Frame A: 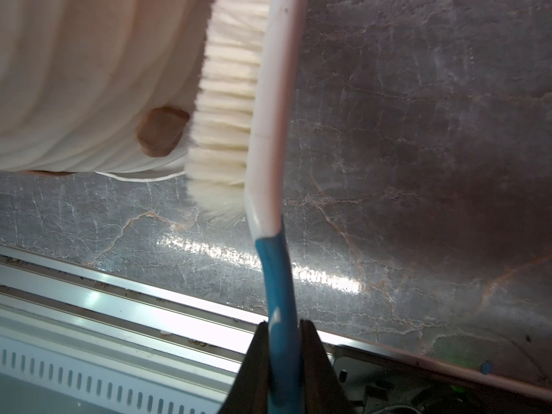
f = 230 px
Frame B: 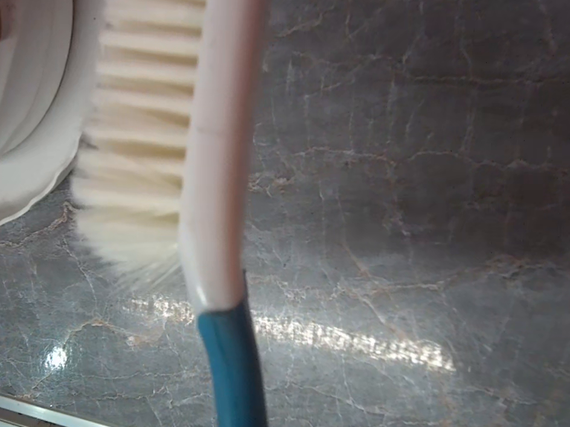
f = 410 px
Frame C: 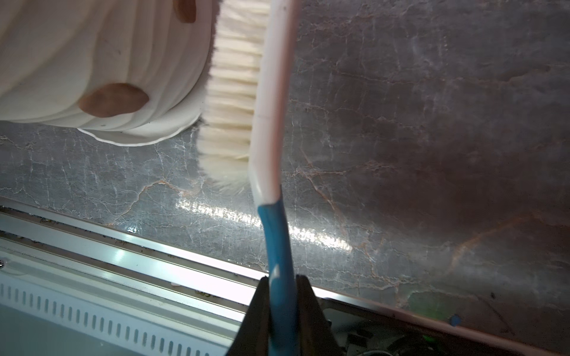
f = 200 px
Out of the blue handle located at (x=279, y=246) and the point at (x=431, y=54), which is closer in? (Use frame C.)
The blue handle located at (x=279, y=246)

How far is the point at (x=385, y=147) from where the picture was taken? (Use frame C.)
186 millimeters

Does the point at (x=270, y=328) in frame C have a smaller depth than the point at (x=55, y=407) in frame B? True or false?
True

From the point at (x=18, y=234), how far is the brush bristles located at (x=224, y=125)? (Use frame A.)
298 millimeters

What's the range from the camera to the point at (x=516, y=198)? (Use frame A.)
179 millimeters

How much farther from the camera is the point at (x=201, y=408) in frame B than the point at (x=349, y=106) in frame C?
34 millimeters

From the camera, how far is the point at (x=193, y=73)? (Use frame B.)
75 millimeters

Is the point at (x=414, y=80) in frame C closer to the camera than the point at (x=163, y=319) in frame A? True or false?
True

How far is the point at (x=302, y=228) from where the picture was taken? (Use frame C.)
201 millimeters

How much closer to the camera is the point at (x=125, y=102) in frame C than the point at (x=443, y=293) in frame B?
58 millimeters

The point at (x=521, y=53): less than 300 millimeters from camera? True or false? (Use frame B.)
True

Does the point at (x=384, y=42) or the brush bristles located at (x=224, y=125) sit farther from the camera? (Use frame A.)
The point at (x=384, y=42)

